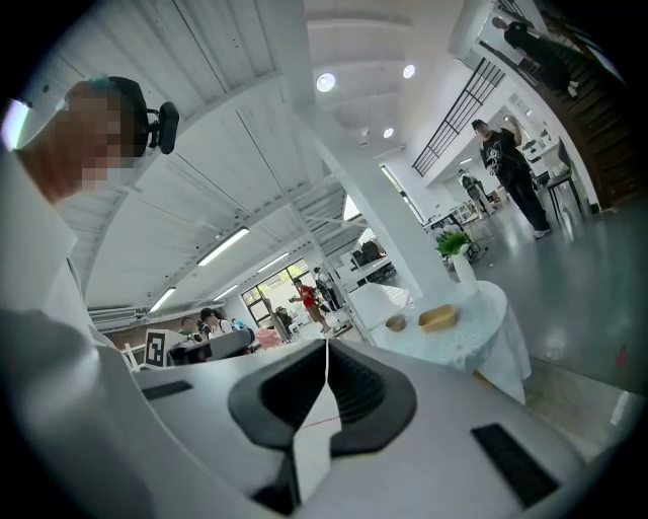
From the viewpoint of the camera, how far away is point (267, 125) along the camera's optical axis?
1.277 meters

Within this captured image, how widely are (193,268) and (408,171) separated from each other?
7.679 metres

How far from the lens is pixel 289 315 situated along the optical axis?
14.324 feet

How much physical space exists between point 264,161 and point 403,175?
5701 millimetres

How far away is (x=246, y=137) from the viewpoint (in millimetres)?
1276

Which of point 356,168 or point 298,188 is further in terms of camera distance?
point 298,188

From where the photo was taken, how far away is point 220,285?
13.355 feet

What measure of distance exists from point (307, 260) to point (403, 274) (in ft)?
11.909

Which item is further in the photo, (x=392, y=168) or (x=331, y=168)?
(x=392, y=168)

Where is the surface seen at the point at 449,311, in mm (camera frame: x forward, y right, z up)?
(533, 523, -211)

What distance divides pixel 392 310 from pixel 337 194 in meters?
1.256

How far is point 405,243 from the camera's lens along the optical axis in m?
0.895

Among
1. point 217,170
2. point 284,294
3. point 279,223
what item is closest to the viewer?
point 217,170

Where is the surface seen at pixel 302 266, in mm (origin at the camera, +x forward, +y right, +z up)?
(4487, -724, -113)

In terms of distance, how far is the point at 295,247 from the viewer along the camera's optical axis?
14.453ft

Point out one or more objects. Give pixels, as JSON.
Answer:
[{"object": "container", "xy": [437, 318]}, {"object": "table", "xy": [476, 345]}]

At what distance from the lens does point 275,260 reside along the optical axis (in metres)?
4.330

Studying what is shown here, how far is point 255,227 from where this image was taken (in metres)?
3.017
